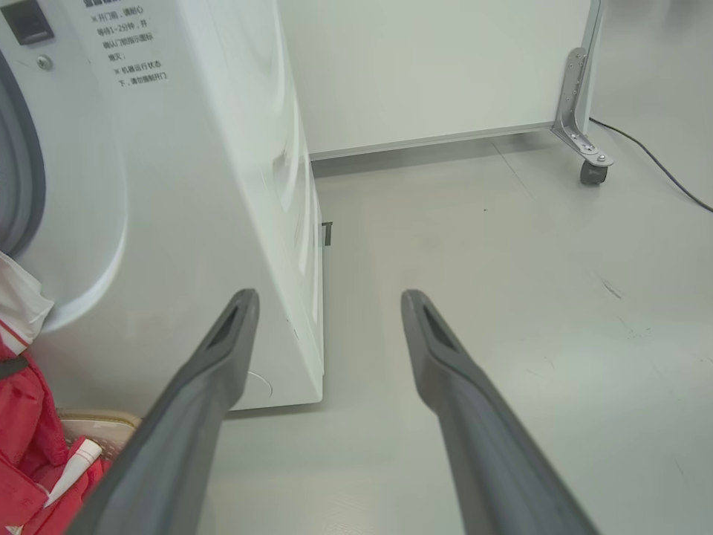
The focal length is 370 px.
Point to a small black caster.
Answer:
[593, 172]

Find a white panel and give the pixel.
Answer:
(434,67)

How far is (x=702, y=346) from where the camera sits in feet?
1.562

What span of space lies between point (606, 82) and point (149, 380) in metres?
1.396

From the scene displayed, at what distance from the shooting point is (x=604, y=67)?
125.8 cm

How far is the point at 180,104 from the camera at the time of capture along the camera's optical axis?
19.9 centimetres

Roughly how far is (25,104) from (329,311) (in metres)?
0.443

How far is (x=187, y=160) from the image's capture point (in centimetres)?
21.9

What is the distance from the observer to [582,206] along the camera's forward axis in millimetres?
720

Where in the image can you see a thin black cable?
(694, 198)

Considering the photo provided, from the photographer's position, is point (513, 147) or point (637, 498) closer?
point (637, 498)

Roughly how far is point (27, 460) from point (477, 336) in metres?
0.531

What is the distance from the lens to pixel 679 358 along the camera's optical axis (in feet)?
1.532

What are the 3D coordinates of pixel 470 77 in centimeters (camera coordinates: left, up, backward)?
(-21.6, 36.6, -76.6)

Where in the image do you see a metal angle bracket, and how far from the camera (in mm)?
(572, 97), 810 mm

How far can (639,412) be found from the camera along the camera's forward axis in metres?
0.422

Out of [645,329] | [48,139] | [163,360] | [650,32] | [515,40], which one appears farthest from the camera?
[650,32]

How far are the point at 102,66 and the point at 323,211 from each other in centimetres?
62.6

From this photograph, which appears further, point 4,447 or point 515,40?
point 515,40

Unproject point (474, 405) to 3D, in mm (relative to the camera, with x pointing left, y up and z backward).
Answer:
(-23, -27, -72)

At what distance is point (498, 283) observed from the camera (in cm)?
59.5
